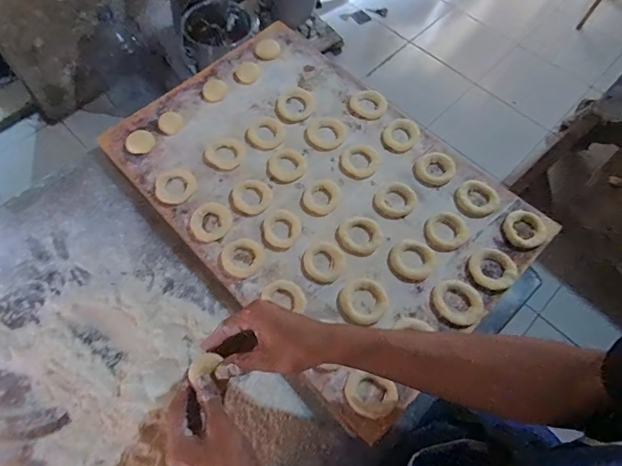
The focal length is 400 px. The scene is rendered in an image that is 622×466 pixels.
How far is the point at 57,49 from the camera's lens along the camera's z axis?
4.999ft

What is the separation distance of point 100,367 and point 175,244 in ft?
0.644

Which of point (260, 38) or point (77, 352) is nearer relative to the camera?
point (77, 352)

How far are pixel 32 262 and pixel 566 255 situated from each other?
1946 millimetres

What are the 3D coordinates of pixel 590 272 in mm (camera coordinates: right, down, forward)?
(1120, 159, 1827)

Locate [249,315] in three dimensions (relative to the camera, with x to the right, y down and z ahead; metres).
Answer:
(-0.065, 0.086, 0.419)

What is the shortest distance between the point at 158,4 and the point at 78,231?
1.486 m

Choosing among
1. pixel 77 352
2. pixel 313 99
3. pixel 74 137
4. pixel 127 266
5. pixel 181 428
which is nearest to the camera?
pixel 181 428

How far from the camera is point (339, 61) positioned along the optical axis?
2.187m

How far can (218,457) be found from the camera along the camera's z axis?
14.47 inches

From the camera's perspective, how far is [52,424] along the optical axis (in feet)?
1.546

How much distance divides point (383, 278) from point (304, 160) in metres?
0.222

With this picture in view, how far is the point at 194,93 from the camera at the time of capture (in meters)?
0.685

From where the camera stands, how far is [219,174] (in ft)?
2.061

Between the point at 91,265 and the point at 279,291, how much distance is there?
0.282m

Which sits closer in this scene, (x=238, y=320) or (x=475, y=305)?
(x=238, y=320)

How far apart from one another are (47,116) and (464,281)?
1.926 metres

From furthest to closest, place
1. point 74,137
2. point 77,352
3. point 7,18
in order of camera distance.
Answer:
1. point 74,137
2. point 7,18
3. point 77,352

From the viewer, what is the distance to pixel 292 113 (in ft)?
2.253

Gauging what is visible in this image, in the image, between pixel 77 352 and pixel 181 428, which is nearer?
pixel 181 428

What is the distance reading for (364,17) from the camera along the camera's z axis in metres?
2.214

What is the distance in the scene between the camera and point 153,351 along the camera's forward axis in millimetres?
517

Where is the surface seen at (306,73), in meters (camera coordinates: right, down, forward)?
(-0.011, -0.292, 0.735)
